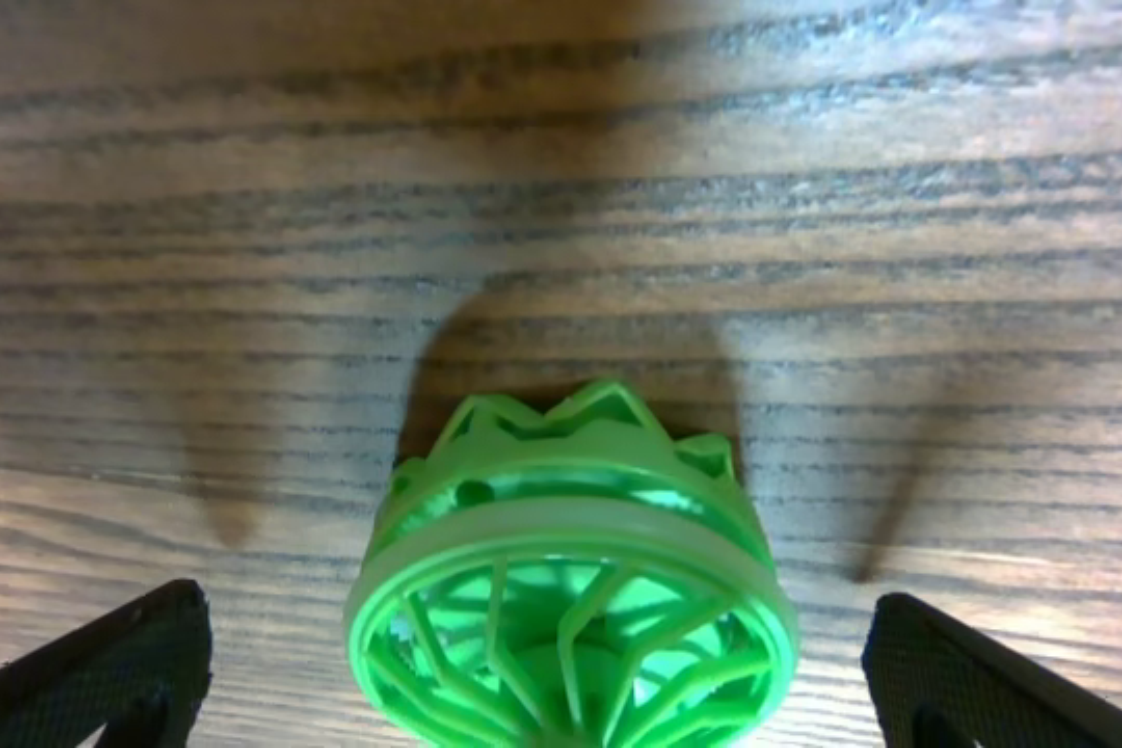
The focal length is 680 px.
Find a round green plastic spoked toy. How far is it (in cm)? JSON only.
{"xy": [570, 611], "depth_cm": 6.9}
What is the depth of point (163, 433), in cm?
9.1
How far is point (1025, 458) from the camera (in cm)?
8.6
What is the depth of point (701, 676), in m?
0.071
